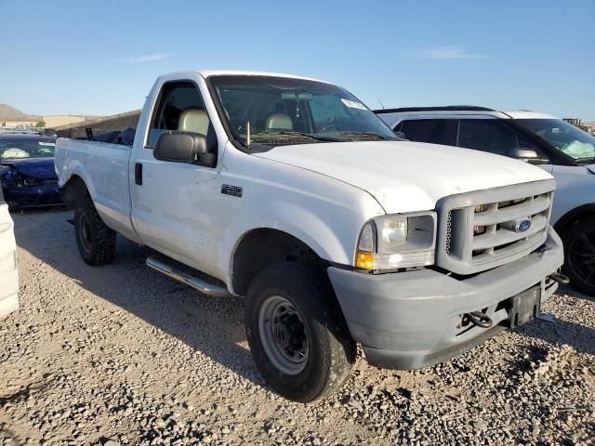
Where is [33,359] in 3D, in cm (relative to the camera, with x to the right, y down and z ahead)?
(-189, 97, 346)

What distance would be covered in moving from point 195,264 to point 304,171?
1.43 meters

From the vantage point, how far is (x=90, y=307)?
4.44 m

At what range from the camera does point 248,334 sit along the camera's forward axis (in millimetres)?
3162

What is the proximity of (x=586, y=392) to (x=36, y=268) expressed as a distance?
18.1 feet

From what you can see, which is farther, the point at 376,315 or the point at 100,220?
the point at 100,220

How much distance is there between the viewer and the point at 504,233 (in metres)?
2.82

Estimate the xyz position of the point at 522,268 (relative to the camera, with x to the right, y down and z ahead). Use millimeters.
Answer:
(1302, 267, 2812)

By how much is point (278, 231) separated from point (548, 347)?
7.53 feet

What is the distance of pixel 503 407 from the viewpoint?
9.53 feet

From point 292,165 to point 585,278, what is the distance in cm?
351

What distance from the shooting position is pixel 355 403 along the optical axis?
9.69ft

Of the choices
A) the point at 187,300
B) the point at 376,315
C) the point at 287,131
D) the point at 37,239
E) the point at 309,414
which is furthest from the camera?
the point at 37,239

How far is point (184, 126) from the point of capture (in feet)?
13.5

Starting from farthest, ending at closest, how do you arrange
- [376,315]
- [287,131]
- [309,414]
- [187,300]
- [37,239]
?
1. [37,239]
2. [187,300]
3. [287,131]
4. [309,414]
5. [376,315]

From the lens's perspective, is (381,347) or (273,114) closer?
(381,347)

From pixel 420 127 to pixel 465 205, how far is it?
13.3 ft

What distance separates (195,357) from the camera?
11.5 ft

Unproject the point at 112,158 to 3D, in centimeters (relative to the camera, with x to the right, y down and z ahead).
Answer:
(-182, -63, 475)

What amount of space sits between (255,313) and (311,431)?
77cm

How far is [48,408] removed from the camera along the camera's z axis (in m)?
2.85

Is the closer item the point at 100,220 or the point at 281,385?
the point at 281,385

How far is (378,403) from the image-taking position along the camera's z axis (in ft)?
9.68
